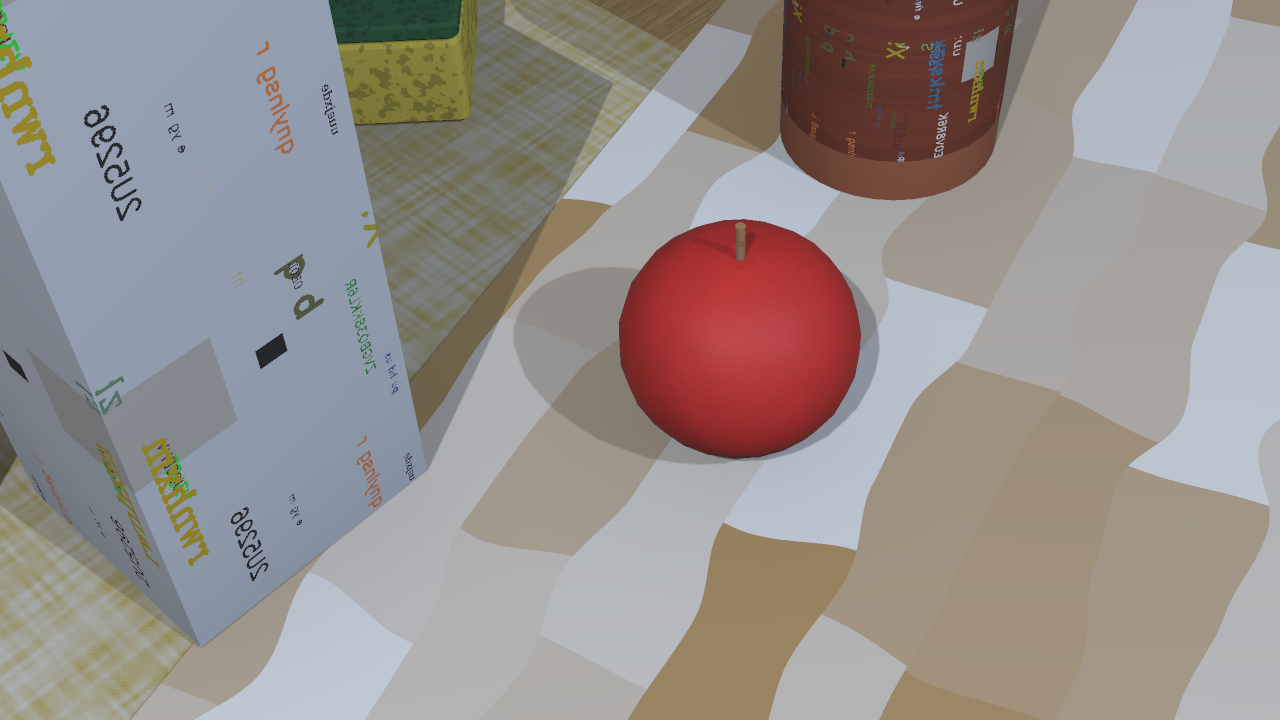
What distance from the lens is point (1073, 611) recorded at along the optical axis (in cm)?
37.8

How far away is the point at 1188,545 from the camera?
389 millimetres

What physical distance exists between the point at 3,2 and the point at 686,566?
0.206 metres

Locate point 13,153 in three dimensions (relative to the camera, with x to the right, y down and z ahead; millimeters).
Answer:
(-107, -35, 272)

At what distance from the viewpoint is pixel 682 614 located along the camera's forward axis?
1.250 ft

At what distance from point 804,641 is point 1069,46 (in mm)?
251

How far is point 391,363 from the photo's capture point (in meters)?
0.380

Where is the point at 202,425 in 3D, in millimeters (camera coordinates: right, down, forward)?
(-93, 14, 341)

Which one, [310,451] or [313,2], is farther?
[310,451]

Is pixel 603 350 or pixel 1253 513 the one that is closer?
pixel 1253 513

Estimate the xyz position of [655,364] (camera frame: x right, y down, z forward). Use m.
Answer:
(0.004, 0.001, 0.383)

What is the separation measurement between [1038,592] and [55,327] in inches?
9.02

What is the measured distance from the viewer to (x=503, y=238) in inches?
18.72

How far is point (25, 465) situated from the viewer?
0.402 metres

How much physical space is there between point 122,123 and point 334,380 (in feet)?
0.316

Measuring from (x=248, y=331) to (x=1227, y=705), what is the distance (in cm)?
23.2

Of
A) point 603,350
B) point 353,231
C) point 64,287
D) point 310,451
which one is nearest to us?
point 64,287

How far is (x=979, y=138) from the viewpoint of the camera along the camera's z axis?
0.475 meters

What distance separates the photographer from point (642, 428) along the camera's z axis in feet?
1.383

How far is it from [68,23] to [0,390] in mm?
132

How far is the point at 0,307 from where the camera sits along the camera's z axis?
325 millimetres

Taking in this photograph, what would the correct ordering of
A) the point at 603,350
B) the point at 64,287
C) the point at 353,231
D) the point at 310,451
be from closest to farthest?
the point at 64,287
the point at 353,231
the point at 310,451
the point at 603,350
